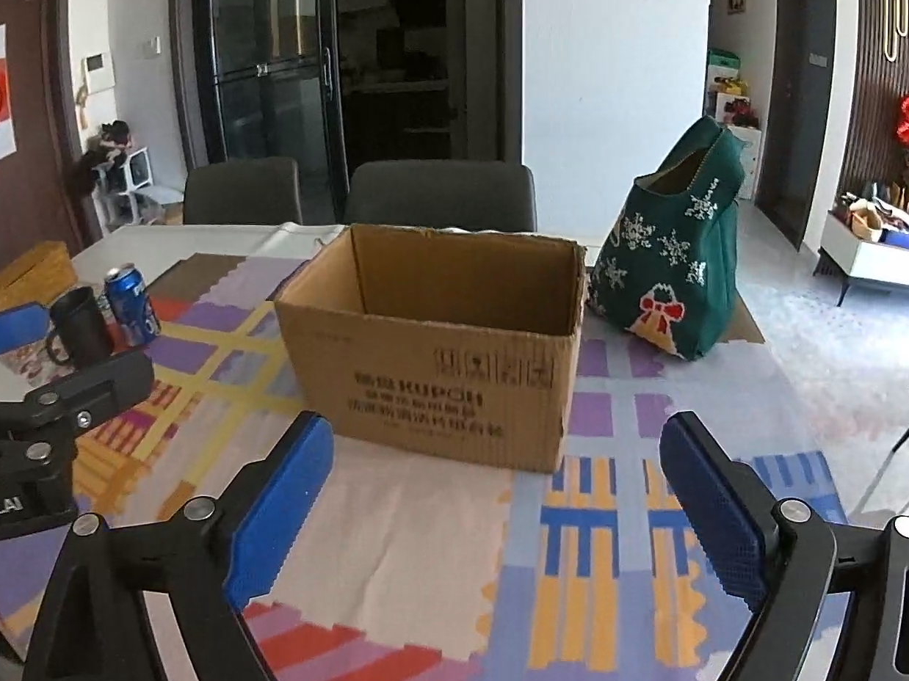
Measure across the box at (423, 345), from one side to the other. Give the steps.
Real size ≈ 20.6 cm
Edges: (409, 451), (439, 228)
Size in pixels = sqrt((439 - 409)^2 + (451 - 228)^2) = 225 px
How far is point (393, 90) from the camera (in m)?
3.323
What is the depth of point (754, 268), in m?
2.254
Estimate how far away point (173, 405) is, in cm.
40.7
